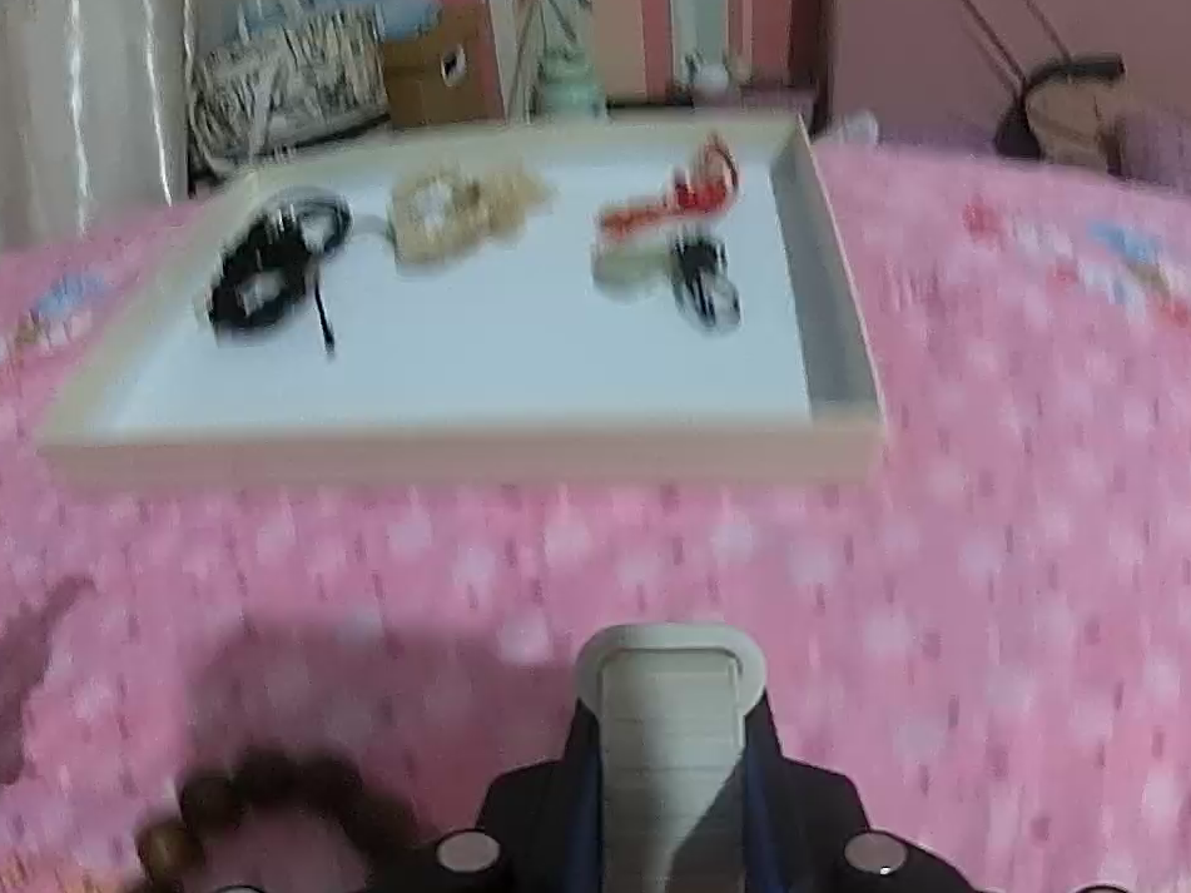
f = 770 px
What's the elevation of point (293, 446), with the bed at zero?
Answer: Approx. 0.027 meters
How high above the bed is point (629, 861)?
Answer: Approx. 0.086 meters
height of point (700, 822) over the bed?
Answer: Approx. 0.088 meters
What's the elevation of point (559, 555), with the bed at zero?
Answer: Approx. 0.000 meters
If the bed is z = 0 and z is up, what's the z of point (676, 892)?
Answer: Approx. 0.083 meters
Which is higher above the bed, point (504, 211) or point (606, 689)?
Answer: Point (606, 689)
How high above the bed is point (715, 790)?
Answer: Approx. 0.090 meters
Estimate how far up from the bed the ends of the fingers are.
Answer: Approx. 0.067 meters
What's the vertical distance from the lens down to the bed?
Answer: Approx. 0.190 meters
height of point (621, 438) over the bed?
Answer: Approx. 0.026 meters
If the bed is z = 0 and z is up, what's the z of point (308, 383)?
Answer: Approx. 0.000 meters
